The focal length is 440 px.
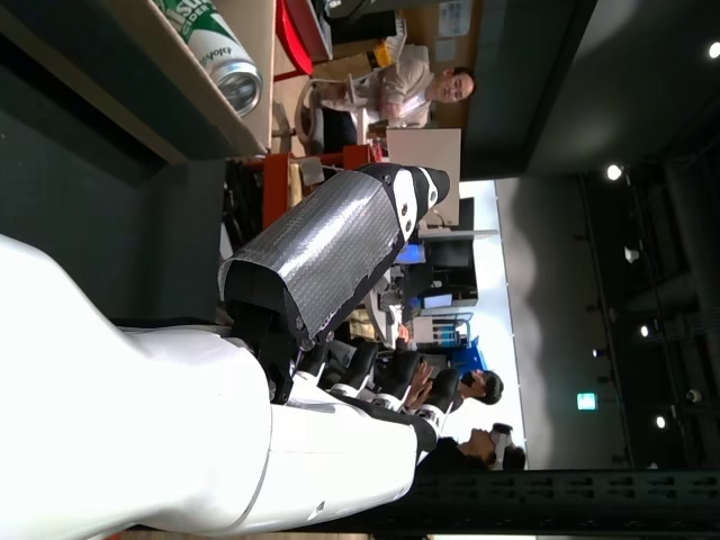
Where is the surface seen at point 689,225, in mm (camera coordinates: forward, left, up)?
(4605, -3423, 498)

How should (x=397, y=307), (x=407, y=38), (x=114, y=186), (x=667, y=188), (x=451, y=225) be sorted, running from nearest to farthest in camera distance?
(x=114, y=186)
(x=451, y=225)
(x=397, y=307)
(x=407, y=38)
(x=667, y=188)

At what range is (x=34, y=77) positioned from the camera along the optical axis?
0.272 meters

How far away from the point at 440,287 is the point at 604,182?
149.93 inches

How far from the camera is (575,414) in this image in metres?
5.169

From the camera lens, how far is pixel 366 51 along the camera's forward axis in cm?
368.9

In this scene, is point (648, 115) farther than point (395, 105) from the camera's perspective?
Yes

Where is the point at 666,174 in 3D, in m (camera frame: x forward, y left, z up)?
(5.002, -3.460, 1.120)

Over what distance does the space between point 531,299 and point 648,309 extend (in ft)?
4.443

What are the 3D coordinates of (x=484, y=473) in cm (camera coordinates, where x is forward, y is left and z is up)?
(35.6, -9.7, -16.2)

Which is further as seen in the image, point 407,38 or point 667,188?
point 667,188

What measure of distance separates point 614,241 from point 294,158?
512.6 centimetres

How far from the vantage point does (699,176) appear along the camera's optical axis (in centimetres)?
470.1

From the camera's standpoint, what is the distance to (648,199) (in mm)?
5401

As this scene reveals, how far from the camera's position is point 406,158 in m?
2.028

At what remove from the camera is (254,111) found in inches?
15.74

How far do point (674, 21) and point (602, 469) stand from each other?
4730 mm

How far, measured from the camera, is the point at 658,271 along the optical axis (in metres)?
5.259

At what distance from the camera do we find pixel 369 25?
3.457 m

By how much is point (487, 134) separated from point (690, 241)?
2.505 metres

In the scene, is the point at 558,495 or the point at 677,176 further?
the point at 677,176

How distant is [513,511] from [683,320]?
18.685ft

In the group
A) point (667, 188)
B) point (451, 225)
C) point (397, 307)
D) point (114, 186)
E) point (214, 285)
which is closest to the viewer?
point (114, 186)
